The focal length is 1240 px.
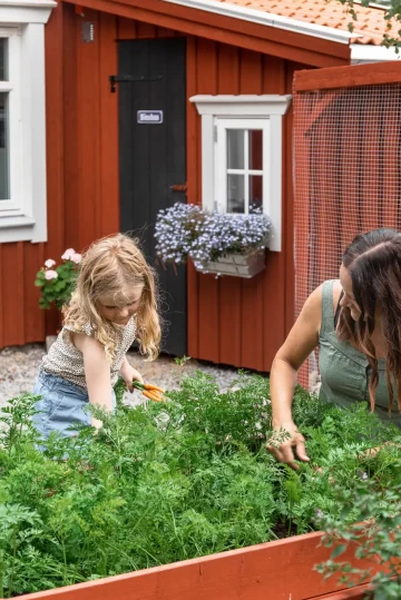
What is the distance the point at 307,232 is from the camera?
24.6ft

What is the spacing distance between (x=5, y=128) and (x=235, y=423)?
7353mm

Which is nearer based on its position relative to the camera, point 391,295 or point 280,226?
point 391,295

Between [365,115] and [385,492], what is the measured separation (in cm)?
488

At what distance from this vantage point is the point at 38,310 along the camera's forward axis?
10.6 metres

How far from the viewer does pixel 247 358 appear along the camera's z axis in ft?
31.4

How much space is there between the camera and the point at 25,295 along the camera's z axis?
10.5 meters

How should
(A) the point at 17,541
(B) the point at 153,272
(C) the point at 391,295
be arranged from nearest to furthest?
1. (A) the point at 17,541
2. (C) the point at 391,295
3. (B) the point at 153,272

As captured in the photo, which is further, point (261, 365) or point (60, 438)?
point (261, 365)

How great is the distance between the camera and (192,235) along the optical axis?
9.29m

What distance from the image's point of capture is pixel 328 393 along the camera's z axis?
366 cm

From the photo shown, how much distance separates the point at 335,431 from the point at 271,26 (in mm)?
5876

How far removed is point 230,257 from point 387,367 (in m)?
5.86

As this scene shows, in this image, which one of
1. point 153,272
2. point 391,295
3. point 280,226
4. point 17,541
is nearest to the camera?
point 17,541

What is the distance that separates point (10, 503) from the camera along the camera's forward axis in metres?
2.77

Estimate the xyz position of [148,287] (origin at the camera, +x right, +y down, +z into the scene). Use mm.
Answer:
(-168, -40, 4023)

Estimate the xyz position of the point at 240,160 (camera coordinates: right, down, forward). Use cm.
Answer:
(30, -107, 950)

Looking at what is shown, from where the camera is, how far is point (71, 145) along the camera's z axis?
424 inches

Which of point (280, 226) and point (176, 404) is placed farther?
point (280, 226)

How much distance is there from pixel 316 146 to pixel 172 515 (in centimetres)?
496

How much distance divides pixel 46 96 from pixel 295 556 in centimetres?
818

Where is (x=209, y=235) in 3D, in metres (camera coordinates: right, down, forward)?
(0.07, -0.47, 9.06)

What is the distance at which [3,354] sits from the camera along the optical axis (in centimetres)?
1031
